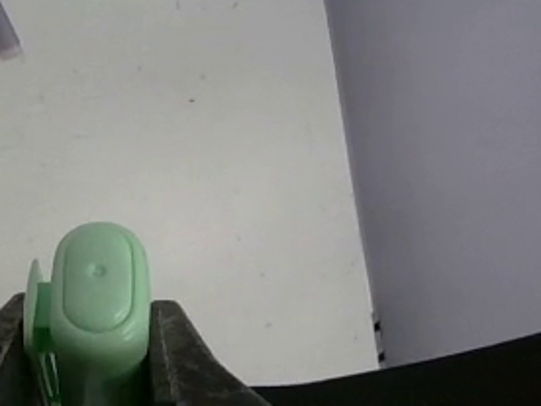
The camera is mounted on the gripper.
Is the surface at (8, 208) nearer the camera than the surface at (353, 285), or is it the reverse? Answer: surface at (8, 208)
Give the 3D distance separating the surface at (218, 93) and the surface at (8, 208). Measure in centimetres. Answer: 19.7
Is it the case that the surface at (467, 18) is closer to the camera than the surface at (218, 93)? Write 1 for yes and 0 for no. Answer: 0
